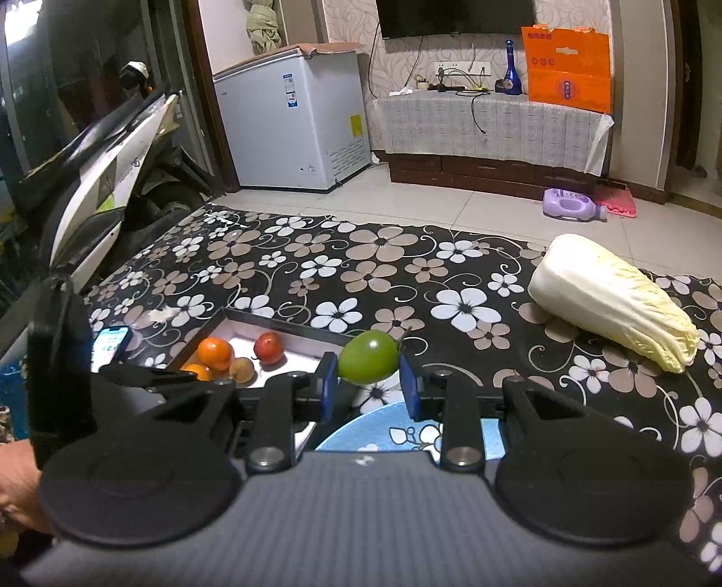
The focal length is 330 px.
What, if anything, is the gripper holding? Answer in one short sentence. The gripper is holding a round green fruit or vegetable between its blue-tipped fingers.
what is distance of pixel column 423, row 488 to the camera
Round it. 2 inches
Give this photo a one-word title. Grasping
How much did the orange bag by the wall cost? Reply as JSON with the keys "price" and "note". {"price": null, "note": "The photo doesn't show what the bag cost, so I can't tell."}
